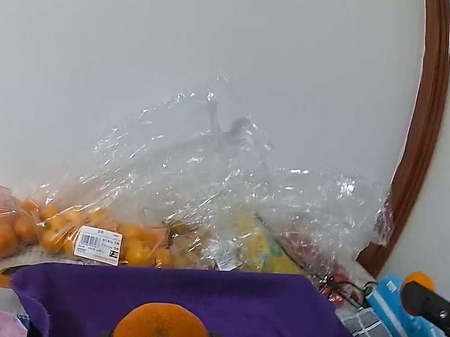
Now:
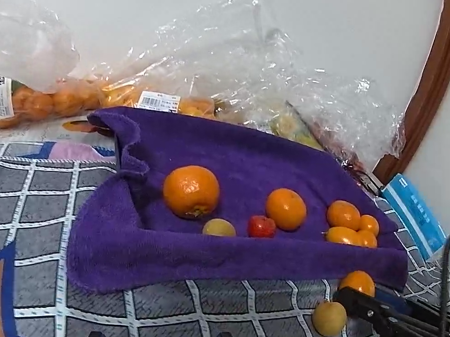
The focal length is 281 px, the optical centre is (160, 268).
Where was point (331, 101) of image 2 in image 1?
[308, 209]
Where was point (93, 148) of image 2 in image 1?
[18, 317]
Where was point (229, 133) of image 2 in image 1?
[178, 280]
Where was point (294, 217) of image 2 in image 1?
out of view
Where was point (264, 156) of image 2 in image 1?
[224, 300]
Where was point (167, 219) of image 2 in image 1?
out of view
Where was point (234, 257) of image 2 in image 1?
out of view
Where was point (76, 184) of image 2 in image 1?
out of view
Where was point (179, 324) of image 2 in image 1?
out of view
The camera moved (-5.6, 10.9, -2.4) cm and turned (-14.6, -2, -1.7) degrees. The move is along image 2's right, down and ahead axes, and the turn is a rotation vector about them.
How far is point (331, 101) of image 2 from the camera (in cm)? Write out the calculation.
Match in image 1: (308, 209)
Lens distortion: too large to triangulate
Estimated depth ≈ 32.1 cm
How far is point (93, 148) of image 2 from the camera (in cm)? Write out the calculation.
Match in image 1: (18, 317)
Lens distortion: too large to triangulate
Estimated depth ≈ 27.1 cm
